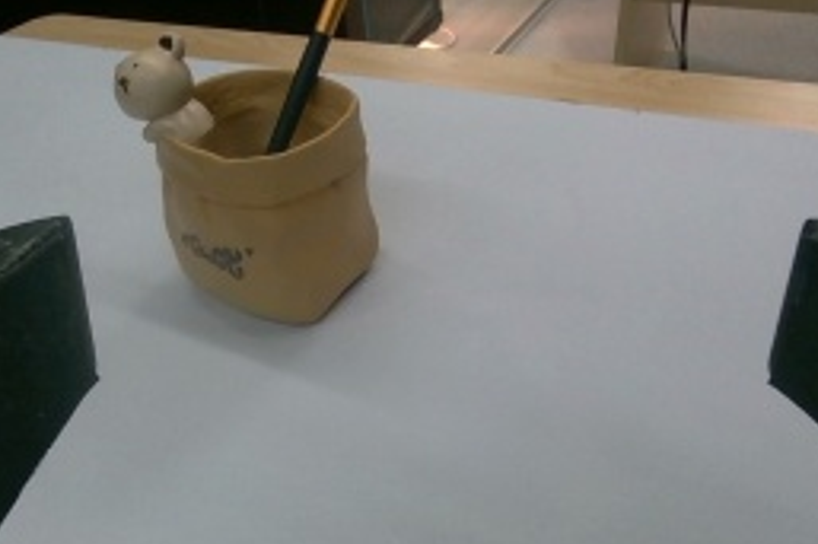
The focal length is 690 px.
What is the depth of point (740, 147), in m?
0.339
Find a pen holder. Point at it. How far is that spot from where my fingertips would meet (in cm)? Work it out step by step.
Where the fingertips would meet: pixel (446, 304), depth ≈ 11.2 cm
Pen holder: pixel (268, 221), depth ≈ 23.8 cm
Forward = object depth - fingertip depth = 23.8 - 11.2 = 12.6 cm
Right of the fingertips ≈ -5.1 cm
Down from the fingertips ≈ -2.1 cm
Distance = √(forward² + right² + down²) = √(12.6² + (-5.1)² + (-2.1)²) = 13.8 cm
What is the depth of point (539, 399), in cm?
23.1
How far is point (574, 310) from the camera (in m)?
0.263
